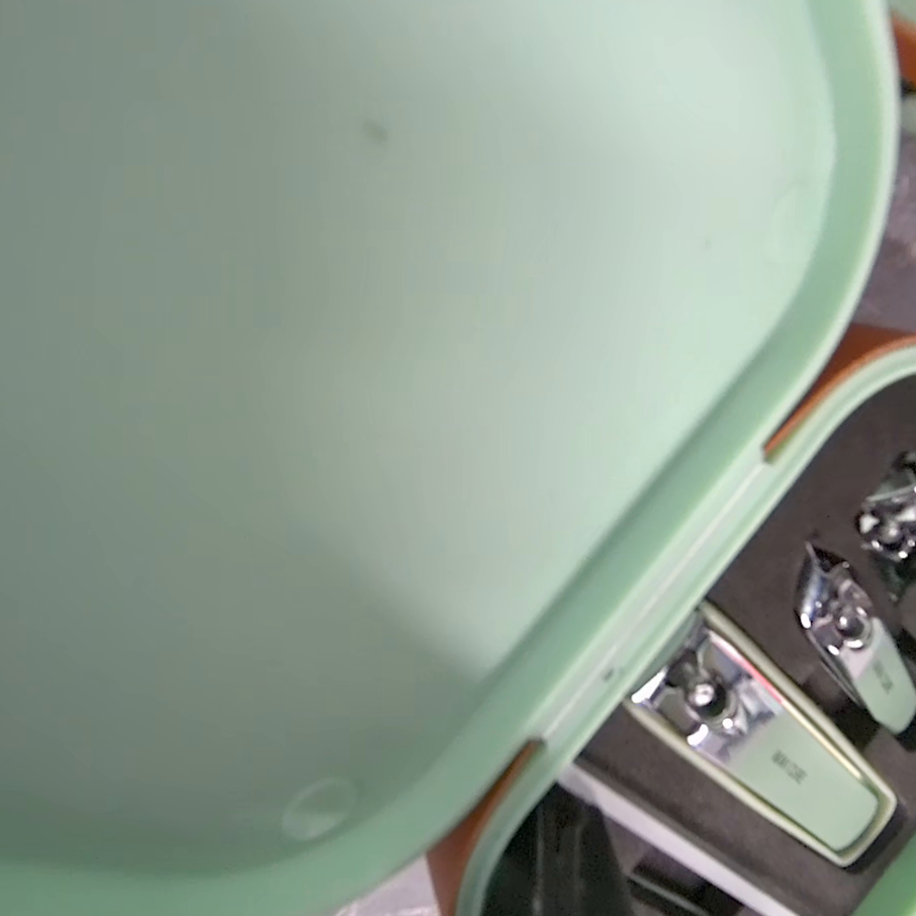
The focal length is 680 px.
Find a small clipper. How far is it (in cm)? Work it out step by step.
Pixel: (716, 702)
Edges: (732, 790), (807, 699)
Size in pixels = sqrt((807 - 732)^2 + (790 - 699)^2) = 118 px
Physical size: about 1.8 cm
Distance from the camera = focal length * physical size / size in pixels = 680 * 1.8 / 118 = 10.4 cm
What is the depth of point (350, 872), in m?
0.08
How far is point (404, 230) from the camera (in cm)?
6.4
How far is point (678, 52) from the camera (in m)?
0.06
